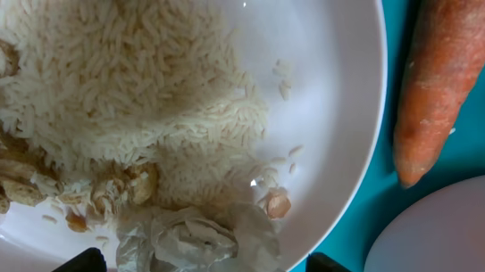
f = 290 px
> A card covers exactly one half of the image, right or left. Which half must it be if the part of the bowl @ <437, 259> is hidden?
[a] right
[b] left
a
> Would the bowl @ <437, 259> have to move leftward in the picture to reach its centre?
[a] yes
[b] no
a
> If the gripper's shell got scuffed by the carrot @ <437, 80>, which side, right or left in the camera's view, would the scuff most likely be on?
[a] left
[b] right
b
> Hooking the teal tray @ <358, 233> and towing it leftward across the picture would take it which way, toward the centre or away from the centre?
[a] away from the centre
[b] toward the centre
b
> Is the claim 'the plate @ <339, 106> is not on the left side of the photo' correct?
[a] yes
[b] no
a
